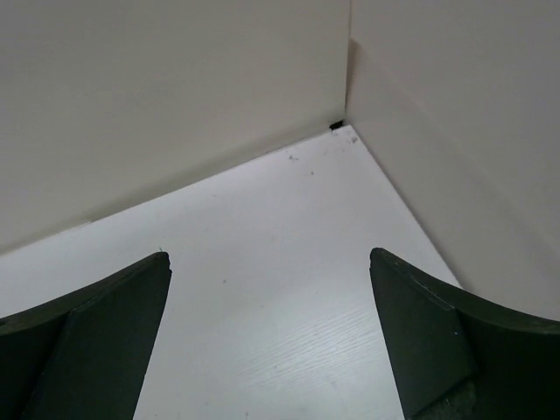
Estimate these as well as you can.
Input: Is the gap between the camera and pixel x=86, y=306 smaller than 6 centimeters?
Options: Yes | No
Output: No
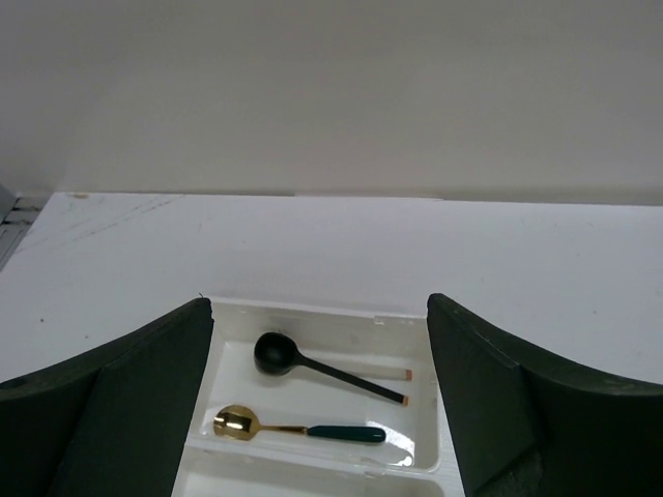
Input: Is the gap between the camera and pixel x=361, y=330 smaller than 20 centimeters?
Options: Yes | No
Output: No
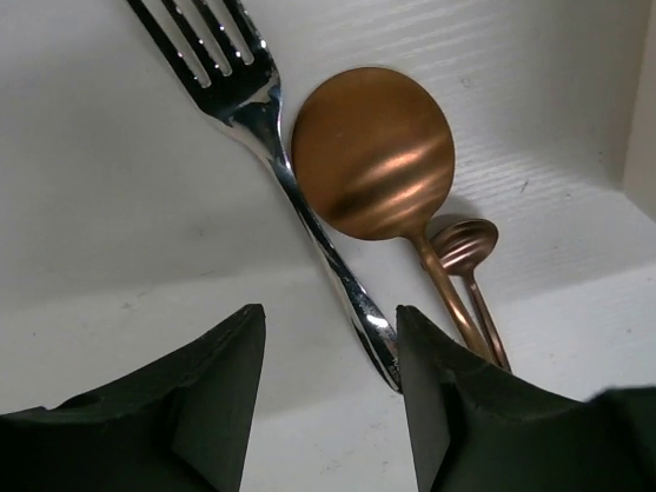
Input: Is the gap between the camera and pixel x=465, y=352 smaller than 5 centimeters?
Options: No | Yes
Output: No
